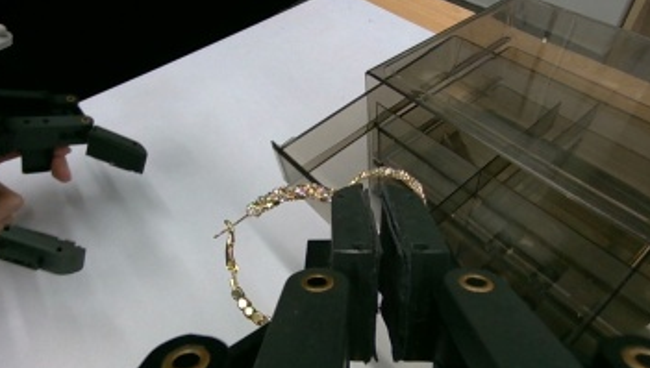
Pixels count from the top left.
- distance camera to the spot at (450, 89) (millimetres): 269
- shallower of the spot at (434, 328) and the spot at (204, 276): spot at (434, 328)
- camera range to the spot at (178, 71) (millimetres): 441
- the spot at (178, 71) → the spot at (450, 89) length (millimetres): 303
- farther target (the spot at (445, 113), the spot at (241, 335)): spot at (241, 335)
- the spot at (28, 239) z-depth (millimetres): 215
